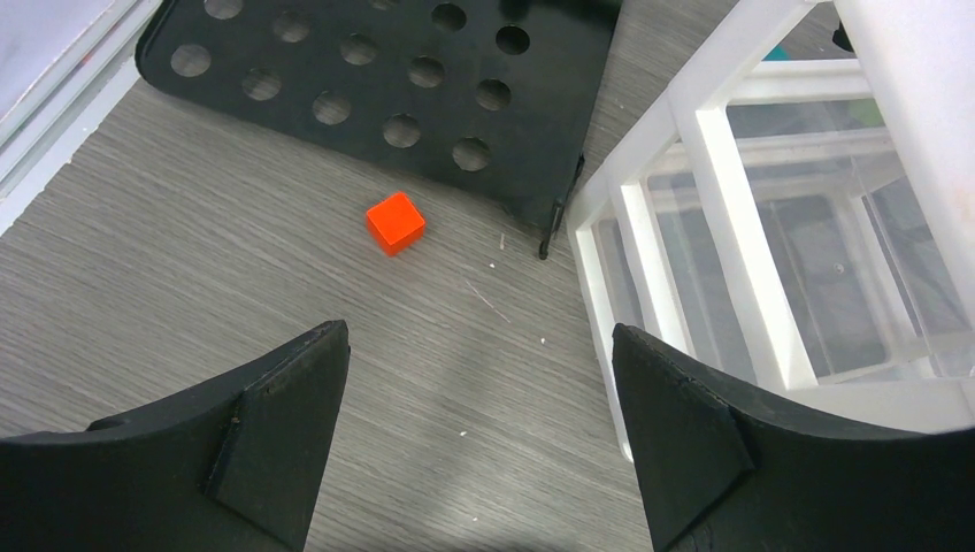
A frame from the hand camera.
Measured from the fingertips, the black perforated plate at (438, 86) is 229 millimeters away.
